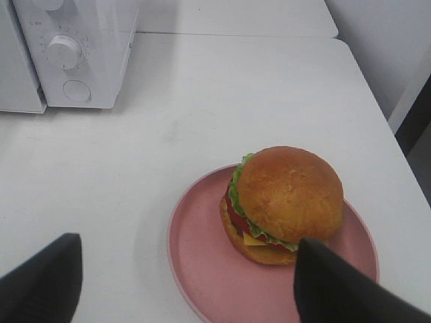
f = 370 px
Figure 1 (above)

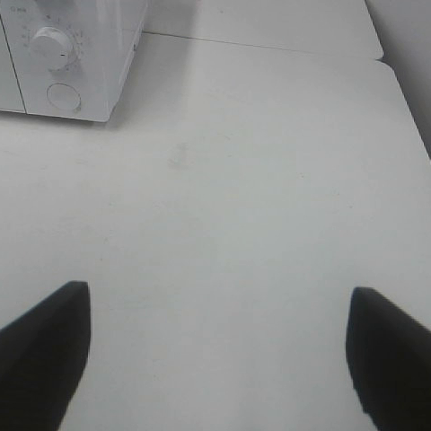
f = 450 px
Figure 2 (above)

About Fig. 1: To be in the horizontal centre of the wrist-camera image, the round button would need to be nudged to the right.
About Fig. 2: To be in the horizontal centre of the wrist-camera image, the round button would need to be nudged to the right.
